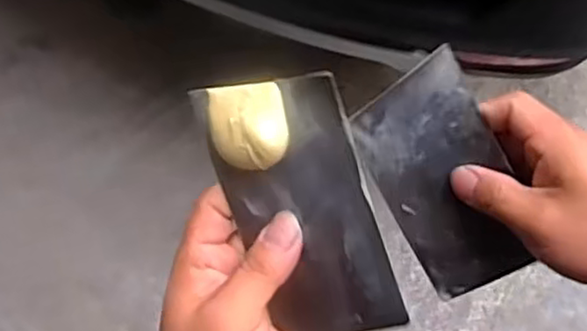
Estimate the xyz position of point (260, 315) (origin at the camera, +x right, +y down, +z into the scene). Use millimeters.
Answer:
(-15, 70, 322)

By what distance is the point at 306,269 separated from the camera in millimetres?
347

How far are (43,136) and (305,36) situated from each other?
0.785 m

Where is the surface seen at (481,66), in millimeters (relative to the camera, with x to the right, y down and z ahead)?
(312, -165, 1154)

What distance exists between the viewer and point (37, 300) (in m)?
1.429

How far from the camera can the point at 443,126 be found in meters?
0.395

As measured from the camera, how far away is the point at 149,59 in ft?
5.564

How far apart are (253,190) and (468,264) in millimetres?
151

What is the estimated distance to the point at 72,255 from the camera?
1.484 m

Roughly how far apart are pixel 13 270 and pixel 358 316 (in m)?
1.233

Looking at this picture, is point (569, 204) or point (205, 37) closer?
point (569, 204)

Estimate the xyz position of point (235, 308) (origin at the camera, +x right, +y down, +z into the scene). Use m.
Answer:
(-0.027, 0.066, 0.322)

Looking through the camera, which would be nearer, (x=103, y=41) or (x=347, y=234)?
(x=347, y=234)

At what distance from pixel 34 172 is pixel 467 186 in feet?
4.024

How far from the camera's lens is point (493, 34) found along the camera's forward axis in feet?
3.333

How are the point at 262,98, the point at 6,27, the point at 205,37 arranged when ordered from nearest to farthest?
1. the point at 262,98
2. the point at 205,37
3. the point at 6,27

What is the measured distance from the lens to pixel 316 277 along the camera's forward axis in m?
0.346

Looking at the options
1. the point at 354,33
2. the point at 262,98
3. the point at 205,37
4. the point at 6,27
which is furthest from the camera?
the point at 6,27

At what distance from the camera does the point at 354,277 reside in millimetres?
339

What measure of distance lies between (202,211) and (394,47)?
2.706 ft

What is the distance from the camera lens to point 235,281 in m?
0.328

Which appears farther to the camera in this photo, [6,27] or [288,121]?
[6,27]

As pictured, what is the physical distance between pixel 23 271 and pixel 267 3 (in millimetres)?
745
